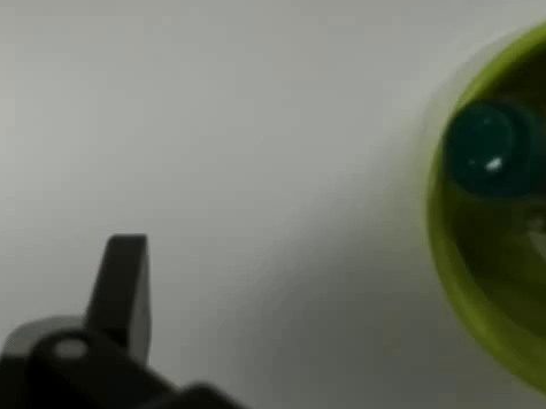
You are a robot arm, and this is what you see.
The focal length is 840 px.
Quick one: pixel 91,12 or pixel 514,168, which is farther out from the camera? Use a full sentence. As for pixel 514,168 and pixel 91,12, the farther away is pixel 91,12.
Measure the straight-line distance from pixel 381,66 to pixel 33,245. A rough figure will do. Use a full sentence. The distance from pixel 381,66 to pixel 33,245 is 0.13 m.
Report the depth value at pixel 310,62. A rough figure will do. Use a full sentence. Pixel 310,62 appears at a camera distance of 0.26 m.
